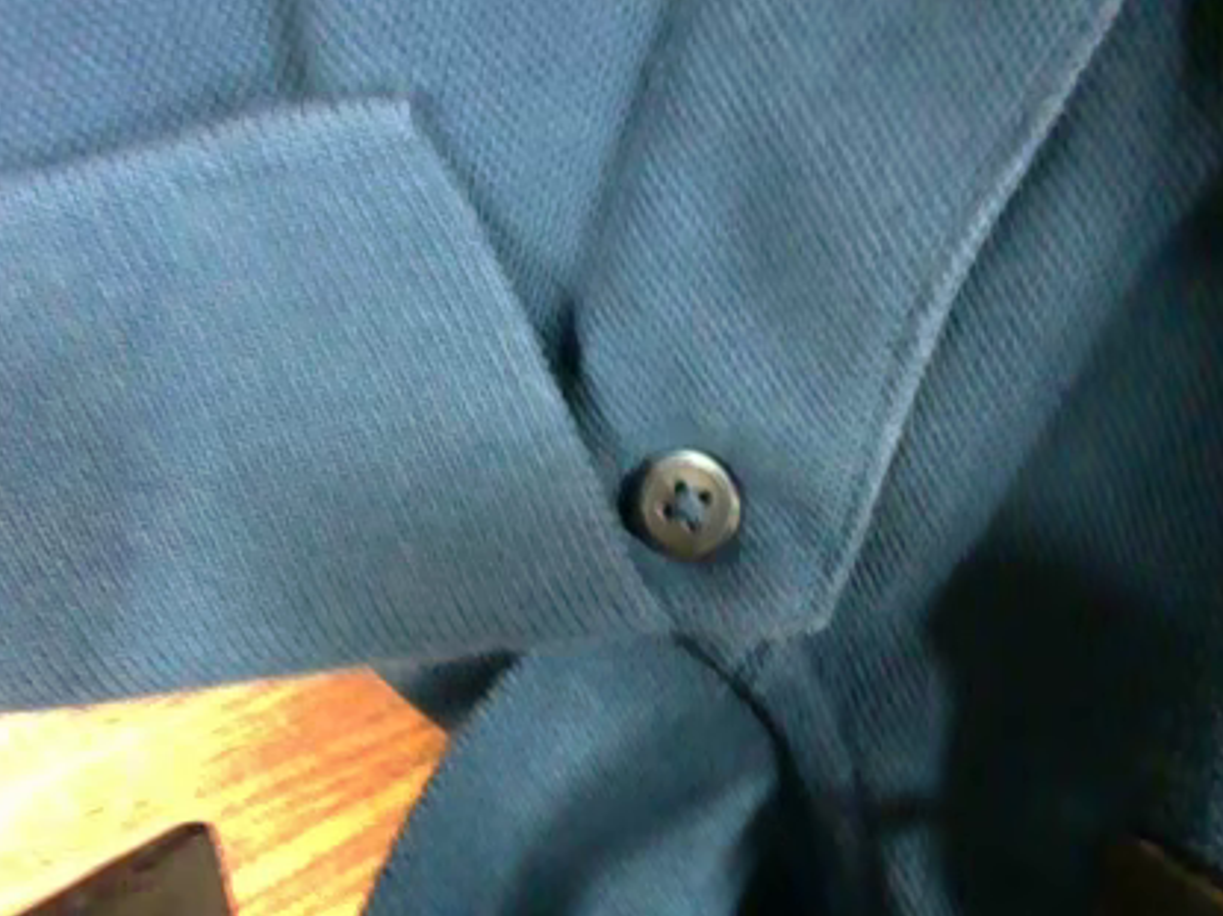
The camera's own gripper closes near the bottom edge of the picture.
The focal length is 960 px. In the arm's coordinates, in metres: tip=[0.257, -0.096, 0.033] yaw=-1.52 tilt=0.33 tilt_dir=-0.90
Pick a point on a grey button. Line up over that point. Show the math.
Grey button: pixel (691, 502)
Going straight down, the gripper lands at: (643, 791)
Gap right in the image ~ 0.004 m
Gap up in the image ~ 0.036 m
Image right, in the arm's axes = (cos(yaw), sin(yaw)) = (cos(-1.52), sin(-1.52)) = (0.051, -0.999)
Image up, in the arm's axes = (-sin(yaw), cos(yaw)) = (0.999, 0.051)
Move = gap right * image right + gap up * image up = 0.004 * (0.051, -0.999) + 0.036 * (0.999, 0.051) = (0.036, -0.002) m
New position = tip + move = (0.257, -0.096) + (0.036, -0.002) = (0.293, -0.098) m
Length of the move = sqrt(0.036**2 + (-0.002)**2) = 0.036 m
Lined up before the move (within 0.02 m)? 0.036 >= 0.02, so no
